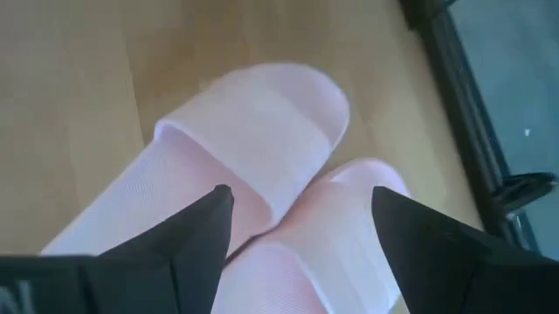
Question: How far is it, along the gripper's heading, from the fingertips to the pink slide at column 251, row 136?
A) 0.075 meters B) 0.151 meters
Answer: A

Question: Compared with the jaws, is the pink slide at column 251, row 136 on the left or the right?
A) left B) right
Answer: A

